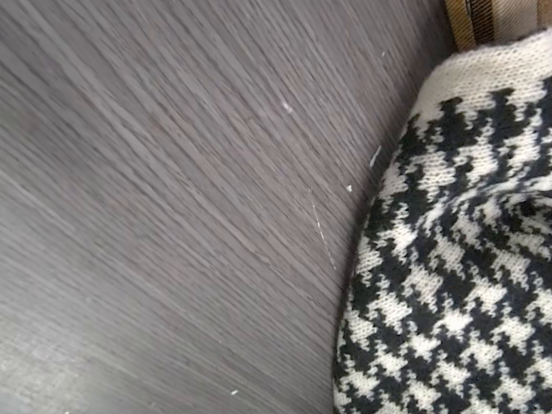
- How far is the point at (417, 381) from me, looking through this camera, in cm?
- roughly 21.8 centimeters
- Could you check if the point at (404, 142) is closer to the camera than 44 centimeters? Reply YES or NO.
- YES
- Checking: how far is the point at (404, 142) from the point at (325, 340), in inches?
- roughly 3.8 inches
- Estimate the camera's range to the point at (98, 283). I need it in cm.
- roughly 16.3 centimeters
